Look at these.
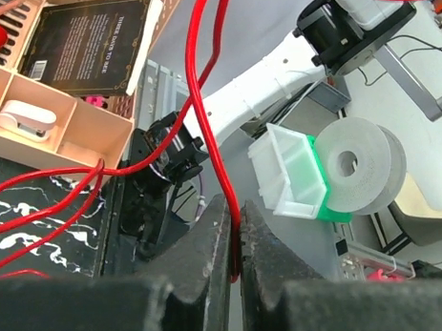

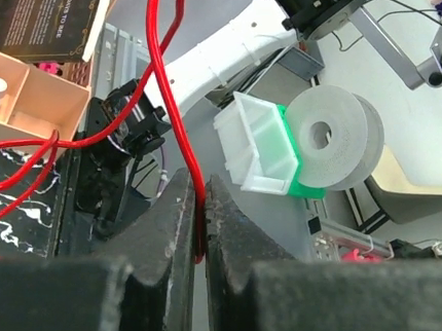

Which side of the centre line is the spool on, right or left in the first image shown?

right

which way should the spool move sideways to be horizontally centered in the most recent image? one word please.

left

